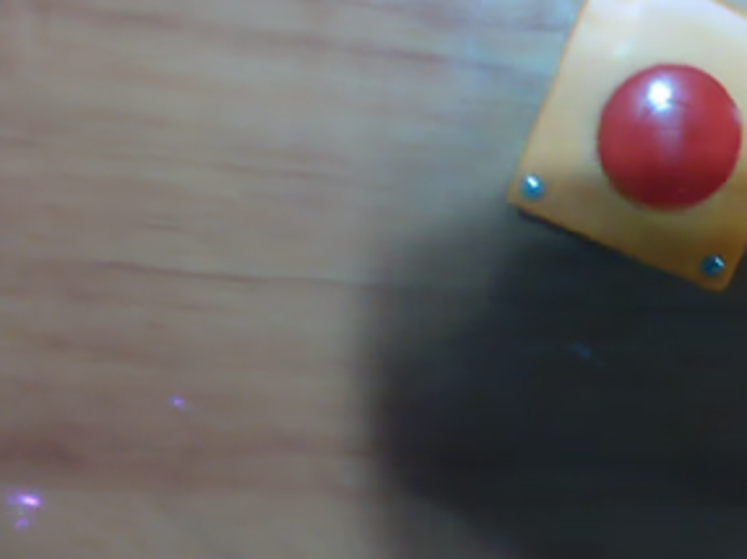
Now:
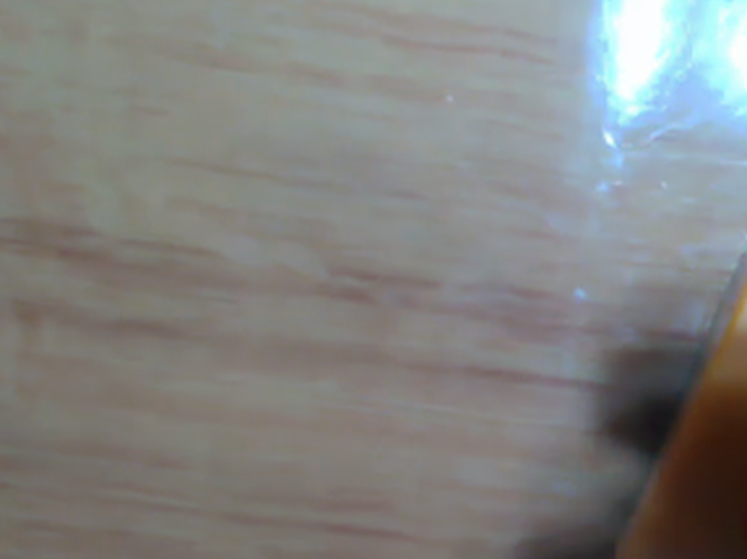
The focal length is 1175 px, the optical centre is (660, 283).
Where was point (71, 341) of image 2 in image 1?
[76, 29]
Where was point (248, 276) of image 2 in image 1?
out of view
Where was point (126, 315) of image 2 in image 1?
[119, 8]
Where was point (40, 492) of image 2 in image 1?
[60, 148]
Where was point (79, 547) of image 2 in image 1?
[95, 190]
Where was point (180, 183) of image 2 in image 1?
out of view
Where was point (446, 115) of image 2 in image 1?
out of view
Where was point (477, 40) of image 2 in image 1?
out of view
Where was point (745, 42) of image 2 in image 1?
out of view
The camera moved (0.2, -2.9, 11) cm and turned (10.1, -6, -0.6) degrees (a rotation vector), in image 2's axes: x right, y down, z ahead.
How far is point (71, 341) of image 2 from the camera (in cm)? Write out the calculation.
In image 1: (76, 29)
Lens distortion: small
Without the rotation = (76, 29) rotated by (-10.1, 6, 0.6) degrees = (235, 241)
Shift in x = 235 - 71 = 164 px
Pixels from centre = 235 - 660 = -425 px
Depth = (focal length * move right - pixels from centre * move ahead) / shift = (1175 * 0.2 - (-425) * 11) / 164 = (235 - (-4675)) / 164 = 4910 / 164 = 29.9 cm
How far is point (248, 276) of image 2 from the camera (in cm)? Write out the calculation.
In image 1: out of view, so can't triangulate
Estimated depth: about 29.3 cm
